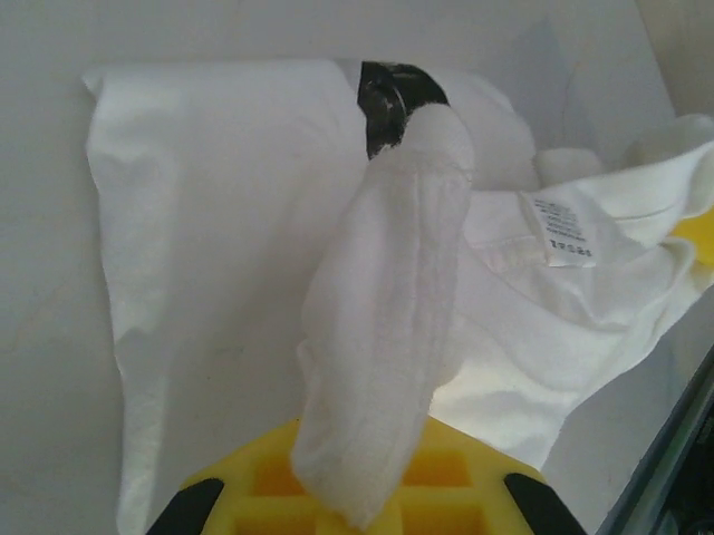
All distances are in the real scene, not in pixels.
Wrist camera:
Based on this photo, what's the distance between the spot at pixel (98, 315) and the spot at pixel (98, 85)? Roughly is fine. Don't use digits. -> eight centimetres
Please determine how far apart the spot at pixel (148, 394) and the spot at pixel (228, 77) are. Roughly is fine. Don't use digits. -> thirteen centimetres
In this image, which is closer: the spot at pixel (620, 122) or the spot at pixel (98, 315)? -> the spot at pixel (98, 315)
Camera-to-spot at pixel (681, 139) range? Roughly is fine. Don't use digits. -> nineteen centimetres
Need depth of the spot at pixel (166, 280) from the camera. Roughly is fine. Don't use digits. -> fifteen centimetres
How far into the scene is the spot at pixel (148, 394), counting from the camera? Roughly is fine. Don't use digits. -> fourteen centimetres
